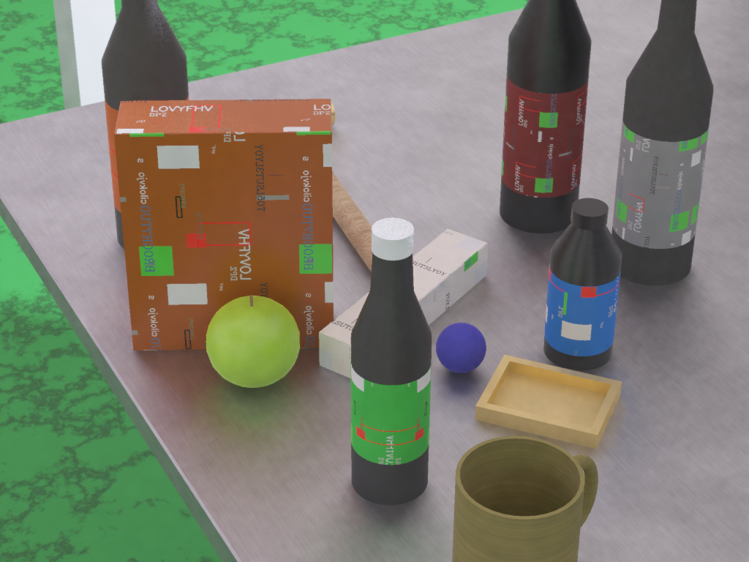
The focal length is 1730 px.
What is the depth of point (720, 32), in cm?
203.0
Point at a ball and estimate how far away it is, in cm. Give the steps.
Position in the image: (461, 347)
Edges: (461, 323), (461, 372)
Size in pixels = 372 - 323 = 49 px
True size ≈ 4.2 cm
Distance = focal length * true size / size in pixels = 1730 * 4.2 / 49 = 148.3 cm
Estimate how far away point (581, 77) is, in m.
1.577
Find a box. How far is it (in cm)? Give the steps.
Position in the image: (224, 213)
Edges: (122, 225), (332, 223)
Size in pixels = sqrt((332 - 122)^2 + (225 - 223)^2) = 210 px
True size ≈ 17.3 cm
Distance = focal length * true size / size in pixels = 1730 * 17.3 / 210 = 142.5 cm
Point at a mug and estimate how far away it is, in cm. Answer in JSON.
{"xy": [524, 492], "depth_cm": 125.2}
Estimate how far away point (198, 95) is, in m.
1.890
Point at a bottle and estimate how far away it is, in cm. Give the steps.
Position in the image: (583, 290)
Edges: (577, 370), (590, 198)
Size in pixels = sqrt((590 - 577)^2 + (370 - 198)^2) = 172 px
True size ≈ 15.1 cm
Distance = focal length * true size / size in pixels = 1730 * 15.1 / 172 = 151.9 cm
